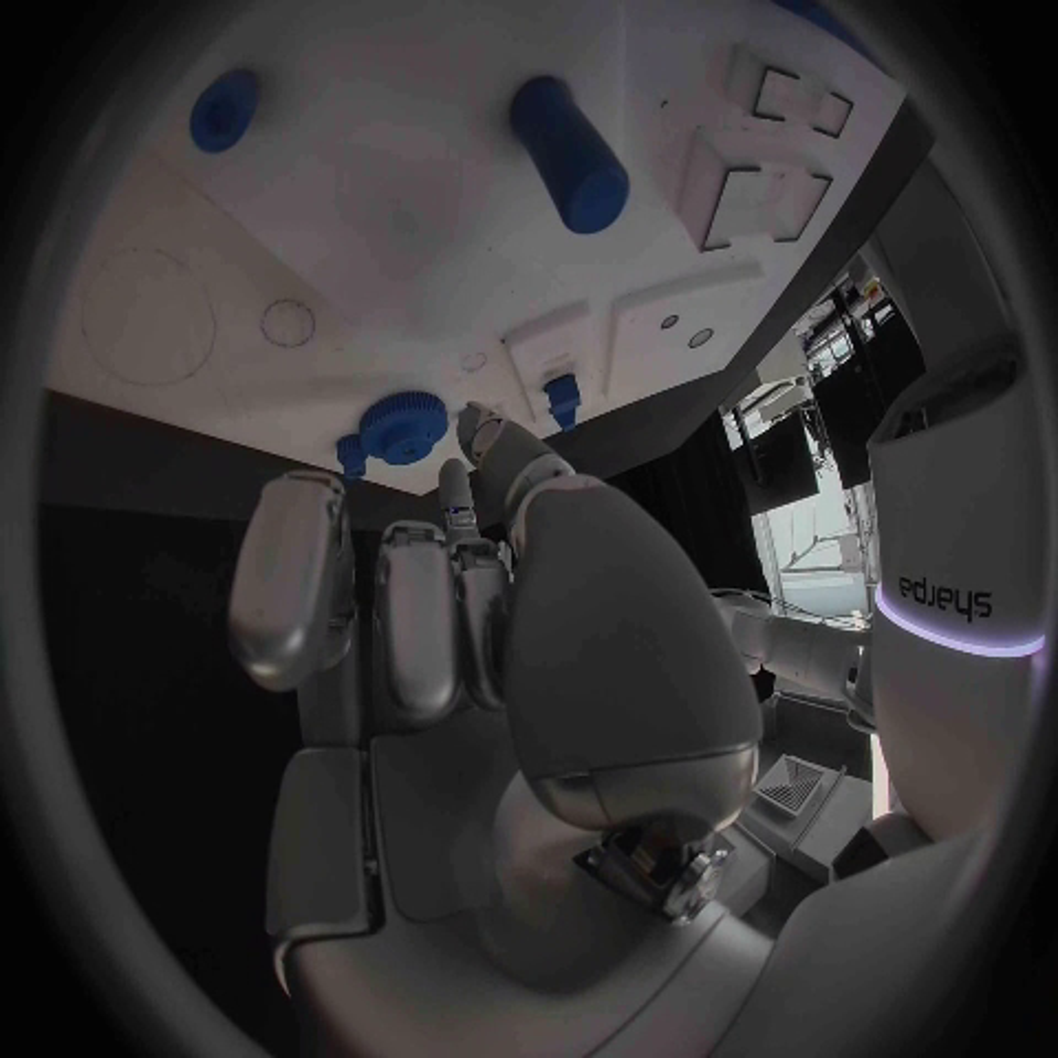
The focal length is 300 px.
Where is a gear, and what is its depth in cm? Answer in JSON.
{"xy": [397, 426], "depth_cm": 17.1}
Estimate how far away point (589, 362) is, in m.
0.19
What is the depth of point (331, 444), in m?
0.17
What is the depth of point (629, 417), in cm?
34.6
